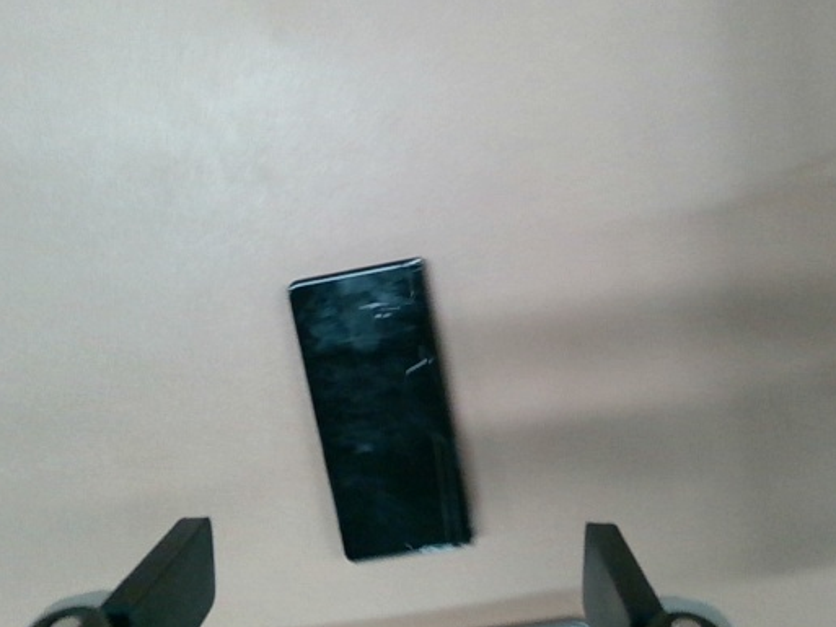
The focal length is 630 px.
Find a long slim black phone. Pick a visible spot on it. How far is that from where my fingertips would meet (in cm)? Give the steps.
Where the fingertips would meet: pixel (404, 538), depth ≈ 16.4 cm
Long slim black phone: pixel (364, 321), depth ≈ 33.5 cm
Forward = object depth - fingertip depth = 33.5 - 16.4 = 17.1 cm
Right of the fingertips ≈ -3.2 cm
Down from the fingertips ≈ -5.3 cm
Straight-line distance = √(forward² + right² + down²) = √(17.1² + (-3.2)² + (-5.3)²) = 18.2 cm
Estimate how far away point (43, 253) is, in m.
0.332
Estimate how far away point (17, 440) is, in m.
0.346
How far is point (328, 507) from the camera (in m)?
0.352
